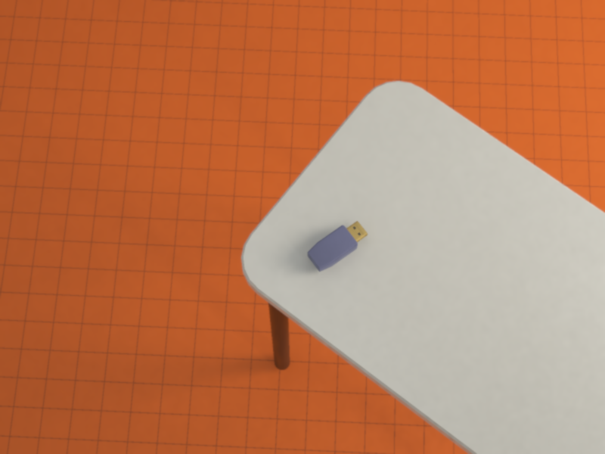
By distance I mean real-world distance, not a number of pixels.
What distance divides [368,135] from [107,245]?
264 mm

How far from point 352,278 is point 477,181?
0.248ft

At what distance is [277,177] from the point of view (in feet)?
2.349

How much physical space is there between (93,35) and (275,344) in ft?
0.931

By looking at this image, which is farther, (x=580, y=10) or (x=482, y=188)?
(x=580, y=10)

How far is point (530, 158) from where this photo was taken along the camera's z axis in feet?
2.367

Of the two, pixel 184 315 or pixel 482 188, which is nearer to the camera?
pixel 482 188

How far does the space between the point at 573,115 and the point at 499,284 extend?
0.295 m

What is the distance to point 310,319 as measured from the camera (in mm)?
469

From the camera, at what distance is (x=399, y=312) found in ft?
1.544

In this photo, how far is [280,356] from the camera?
63.4cm

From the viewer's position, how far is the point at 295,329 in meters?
0.682

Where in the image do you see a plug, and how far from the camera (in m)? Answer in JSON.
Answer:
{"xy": [336, 246], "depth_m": 0.473}

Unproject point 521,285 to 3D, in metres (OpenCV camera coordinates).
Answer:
(0.099, 0.027, 0.475)

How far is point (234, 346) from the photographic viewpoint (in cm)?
67.8

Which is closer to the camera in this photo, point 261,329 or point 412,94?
point 412,94

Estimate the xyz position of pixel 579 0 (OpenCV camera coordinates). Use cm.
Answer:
(20.1, -16.4, 76.2)

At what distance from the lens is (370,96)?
1.657 ft
